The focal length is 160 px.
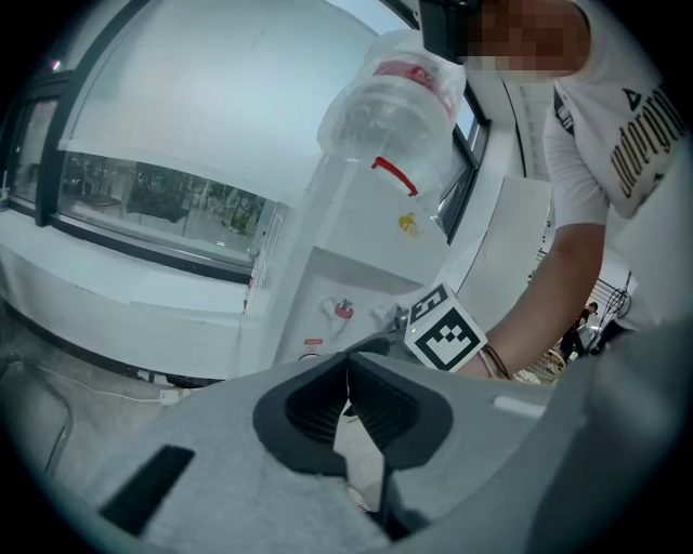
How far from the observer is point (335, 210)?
0.166 m

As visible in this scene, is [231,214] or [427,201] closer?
[427,201]

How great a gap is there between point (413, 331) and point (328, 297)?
0.138 m

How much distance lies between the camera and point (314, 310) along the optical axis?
24.6cm

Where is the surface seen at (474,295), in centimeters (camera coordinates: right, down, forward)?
(96.7, 17.4, 104.7)

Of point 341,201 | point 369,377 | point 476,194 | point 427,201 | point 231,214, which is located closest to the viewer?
point 369,377

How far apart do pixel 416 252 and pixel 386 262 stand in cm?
6.3

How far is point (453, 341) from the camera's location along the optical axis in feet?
0.450

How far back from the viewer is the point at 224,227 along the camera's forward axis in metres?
0.677

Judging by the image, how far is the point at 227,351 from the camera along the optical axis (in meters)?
0.472

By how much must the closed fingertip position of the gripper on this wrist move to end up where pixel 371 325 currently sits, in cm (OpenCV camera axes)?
(4.4, 5.5, 21.8)

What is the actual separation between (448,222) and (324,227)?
149.1 cm

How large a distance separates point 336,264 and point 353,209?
8.7 cm

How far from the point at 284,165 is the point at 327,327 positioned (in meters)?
0.710

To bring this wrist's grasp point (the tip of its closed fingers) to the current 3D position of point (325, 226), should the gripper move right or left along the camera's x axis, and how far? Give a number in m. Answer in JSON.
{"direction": "left", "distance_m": 0.031}

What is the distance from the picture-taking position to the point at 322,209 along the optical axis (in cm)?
16.2

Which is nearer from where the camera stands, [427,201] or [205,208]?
[427,201]

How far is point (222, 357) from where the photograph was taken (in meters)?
0.470

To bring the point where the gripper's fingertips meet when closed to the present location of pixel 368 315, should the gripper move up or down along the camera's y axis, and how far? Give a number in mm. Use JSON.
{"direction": "down", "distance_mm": 30}

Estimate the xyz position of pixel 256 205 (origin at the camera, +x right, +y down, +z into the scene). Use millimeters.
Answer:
(-429, -323, 686)

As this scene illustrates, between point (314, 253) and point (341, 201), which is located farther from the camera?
point (314, 253)

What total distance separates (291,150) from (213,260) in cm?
61.3

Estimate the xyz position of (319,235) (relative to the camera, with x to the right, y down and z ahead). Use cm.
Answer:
(-2.9, -4.0, 17.1)

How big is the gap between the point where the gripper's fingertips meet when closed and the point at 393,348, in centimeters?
10.0

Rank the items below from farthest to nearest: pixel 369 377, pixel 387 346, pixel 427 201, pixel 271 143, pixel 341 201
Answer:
1. pixel 271 143
2. pixel 427 201
3. pixel 387 346
4. pixel 341 201
5. pixel 369 377

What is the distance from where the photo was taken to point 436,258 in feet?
0.950

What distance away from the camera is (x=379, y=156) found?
0.238 meters
